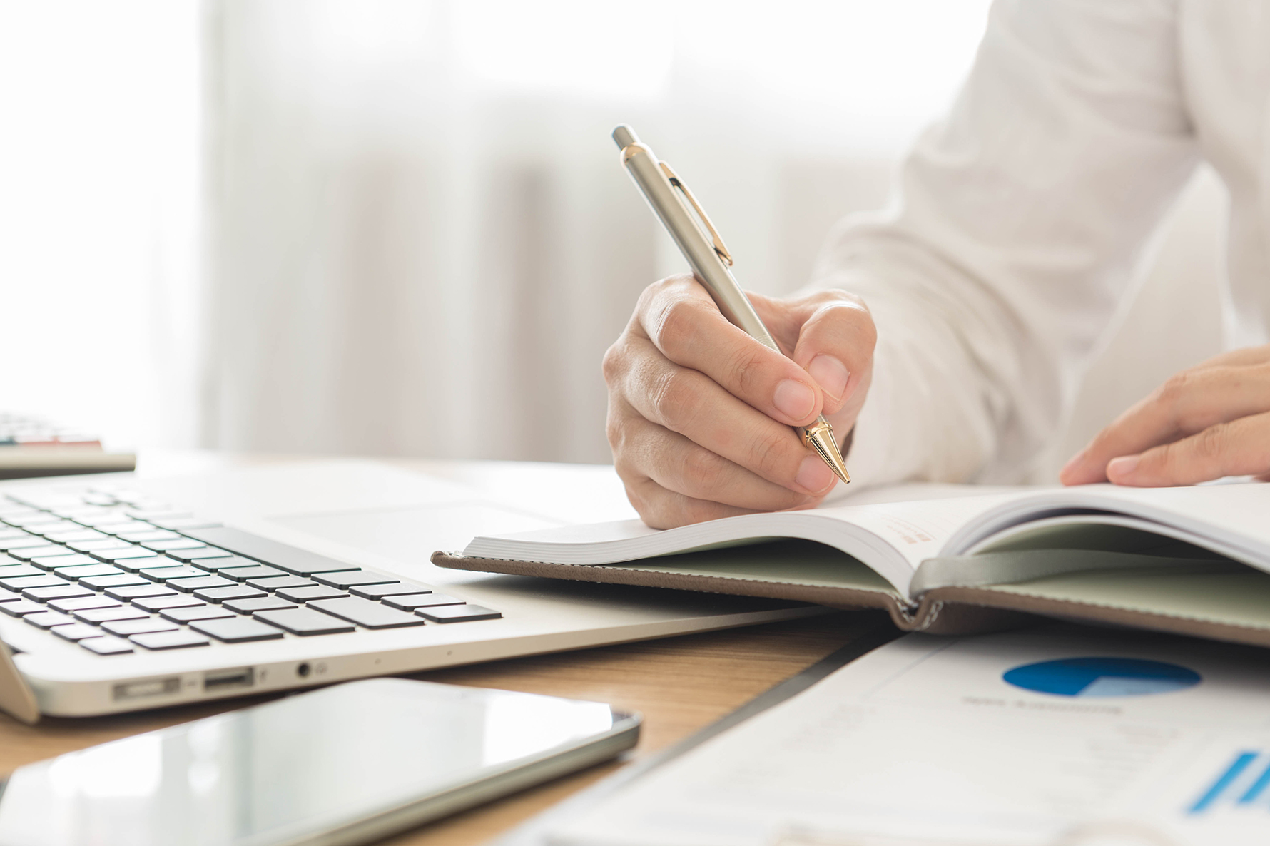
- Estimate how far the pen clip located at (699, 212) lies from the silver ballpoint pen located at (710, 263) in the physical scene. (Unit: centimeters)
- I'd say 2.2 centimeters.
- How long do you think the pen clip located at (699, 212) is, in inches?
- Roughly 1.5 inches.
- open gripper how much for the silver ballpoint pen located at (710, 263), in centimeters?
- It measures about 1.2 centimeters.
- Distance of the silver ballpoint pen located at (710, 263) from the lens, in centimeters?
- 56.1 centimeters from the camera.
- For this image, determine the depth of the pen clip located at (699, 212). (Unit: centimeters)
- Its depth is about 57.5 centimeters.
